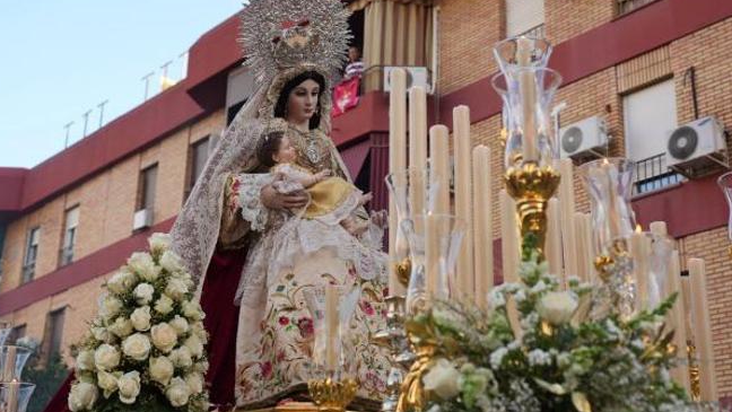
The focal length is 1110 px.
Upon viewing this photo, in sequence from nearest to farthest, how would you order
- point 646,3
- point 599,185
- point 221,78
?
1. point 599,185
2. point 646,3
3. point 221,78

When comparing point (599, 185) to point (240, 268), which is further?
point (240, 268)

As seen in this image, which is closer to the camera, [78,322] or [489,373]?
[489,373]

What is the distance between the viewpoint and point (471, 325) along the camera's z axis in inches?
97.7

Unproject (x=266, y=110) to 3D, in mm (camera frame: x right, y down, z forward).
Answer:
(-538, -517, 5981)

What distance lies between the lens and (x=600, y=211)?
295 centimetres

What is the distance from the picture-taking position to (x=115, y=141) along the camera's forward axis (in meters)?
22.6

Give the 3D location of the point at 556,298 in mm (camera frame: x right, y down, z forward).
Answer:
(410, 199, 2394)

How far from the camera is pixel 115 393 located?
4275mm

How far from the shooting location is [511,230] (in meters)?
3.12

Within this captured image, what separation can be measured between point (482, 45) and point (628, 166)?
12751 millimetres

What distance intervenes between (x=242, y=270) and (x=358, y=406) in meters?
1.22

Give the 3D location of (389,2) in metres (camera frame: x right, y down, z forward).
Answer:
(0.34, -3.03, 16.51)

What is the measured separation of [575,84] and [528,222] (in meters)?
11.7

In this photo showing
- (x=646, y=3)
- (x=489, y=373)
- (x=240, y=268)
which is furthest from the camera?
(x=646, y=3)

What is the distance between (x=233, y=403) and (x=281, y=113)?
1.67 m

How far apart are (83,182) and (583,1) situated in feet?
42.4

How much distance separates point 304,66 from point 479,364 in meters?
3.79

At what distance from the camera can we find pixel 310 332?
16.1 ft

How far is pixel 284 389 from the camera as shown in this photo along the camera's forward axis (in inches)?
187

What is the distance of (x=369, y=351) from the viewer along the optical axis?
16.1 feet

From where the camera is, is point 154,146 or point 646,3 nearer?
point 646,3

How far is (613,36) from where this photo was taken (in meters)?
13.7
